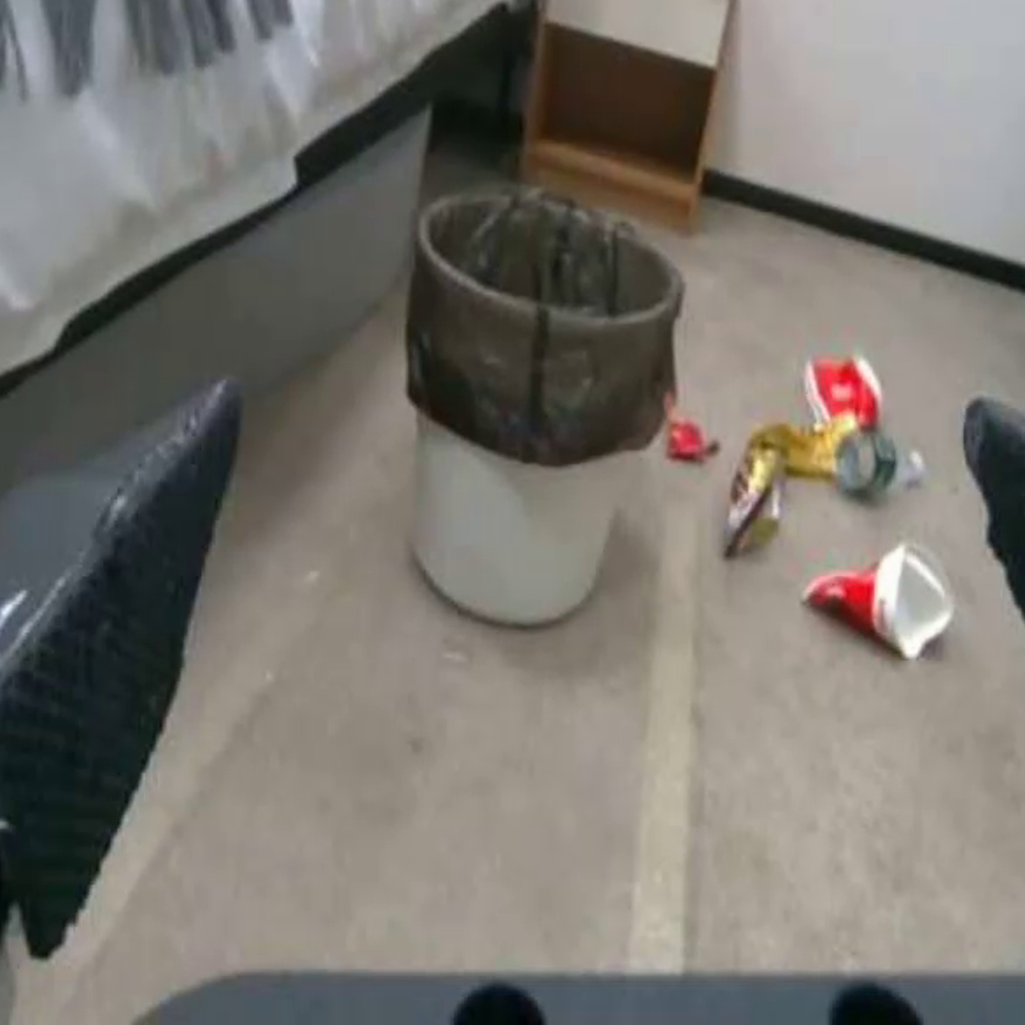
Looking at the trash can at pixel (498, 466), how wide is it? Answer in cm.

23.2 cm.

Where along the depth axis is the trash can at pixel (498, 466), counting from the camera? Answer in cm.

75.0 cm.

